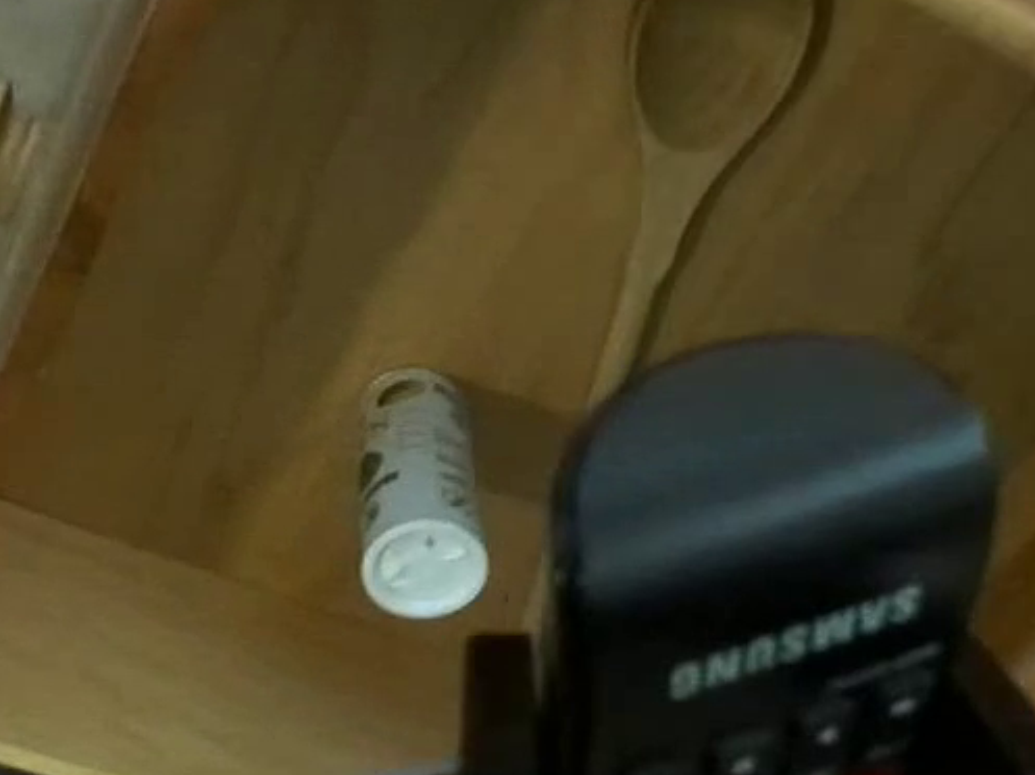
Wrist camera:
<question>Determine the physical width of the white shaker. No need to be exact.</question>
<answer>0.04 metres.</answer>
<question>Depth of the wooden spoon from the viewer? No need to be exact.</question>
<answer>0.48 metres.</answer>
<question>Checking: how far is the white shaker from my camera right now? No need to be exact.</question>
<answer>0.50 metres.</answer>
